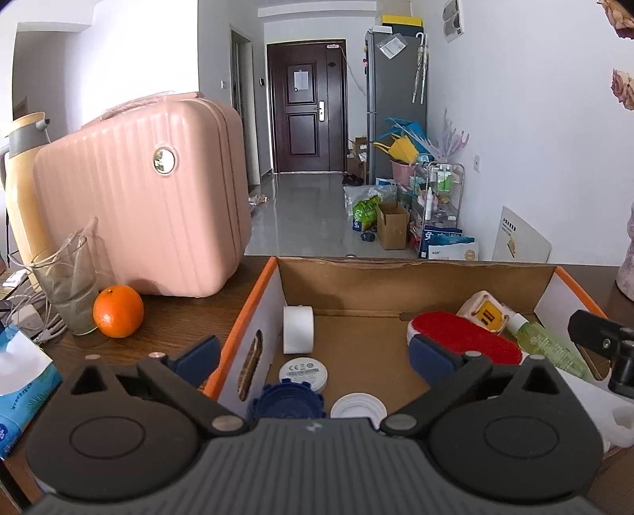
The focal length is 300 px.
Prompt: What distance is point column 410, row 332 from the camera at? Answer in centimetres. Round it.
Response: Depth: 26 centimetres.

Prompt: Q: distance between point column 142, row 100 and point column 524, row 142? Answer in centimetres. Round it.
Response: Approximately 134 centimetres.

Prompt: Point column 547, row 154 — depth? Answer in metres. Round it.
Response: That's 0.81 metres.

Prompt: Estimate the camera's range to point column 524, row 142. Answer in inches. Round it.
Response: I'd estimate 38 inches.

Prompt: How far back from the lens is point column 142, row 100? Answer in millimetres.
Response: It's 299 millimetres away.

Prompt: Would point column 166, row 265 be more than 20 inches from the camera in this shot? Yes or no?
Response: No

